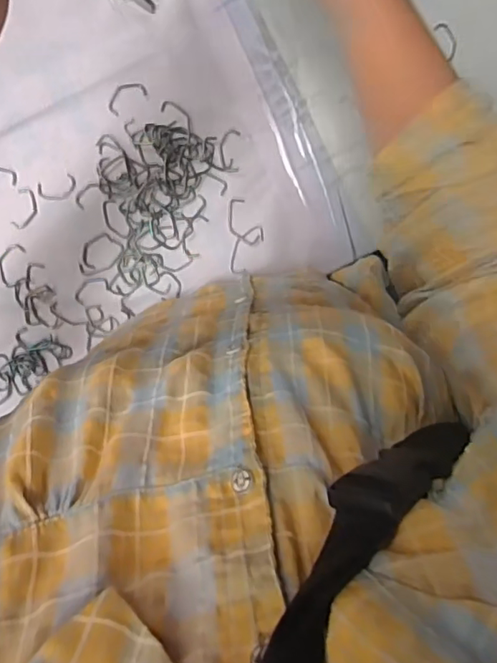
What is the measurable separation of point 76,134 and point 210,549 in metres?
0.364

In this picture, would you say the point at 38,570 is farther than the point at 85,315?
No

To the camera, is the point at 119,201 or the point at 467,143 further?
the point at 119,201

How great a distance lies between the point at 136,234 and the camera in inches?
18.40

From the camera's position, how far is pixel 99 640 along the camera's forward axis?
17.8 centimetres

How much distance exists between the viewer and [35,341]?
18.61 inches

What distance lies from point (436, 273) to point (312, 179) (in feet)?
0.580

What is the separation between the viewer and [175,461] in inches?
9.93

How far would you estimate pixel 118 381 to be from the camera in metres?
0.282

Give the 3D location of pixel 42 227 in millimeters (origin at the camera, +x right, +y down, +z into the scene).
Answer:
(-176, -89, 457)

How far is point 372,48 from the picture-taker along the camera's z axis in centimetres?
30.3

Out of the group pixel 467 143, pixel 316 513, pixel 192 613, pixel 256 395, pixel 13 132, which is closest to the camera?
pixel 192 613

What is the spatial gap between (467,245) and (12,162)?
1.180 ft

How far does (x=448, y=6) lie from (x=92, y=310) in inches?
16.05

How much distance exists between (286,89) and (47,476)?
0.370 metres

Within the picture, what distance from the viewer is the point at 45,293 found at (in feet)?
1.529

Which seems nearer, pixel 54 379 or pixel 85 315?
pixel 54 379

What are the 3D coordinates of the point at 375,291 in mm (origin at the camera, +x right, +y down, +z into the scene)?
(100, -33, 435)

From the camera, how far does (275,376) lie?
0.916 feet

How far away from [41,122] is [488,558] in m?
0.434

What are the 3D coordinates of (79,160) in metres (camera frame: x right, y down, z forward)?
(-0.143, -0.145, 0.449)

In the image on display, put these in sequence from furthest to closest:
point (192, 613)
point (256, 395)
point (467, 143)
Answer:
point (467, 143), point (256, 395), point (192, 613)

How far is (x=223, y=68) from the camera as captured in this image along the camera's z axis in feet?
1.475
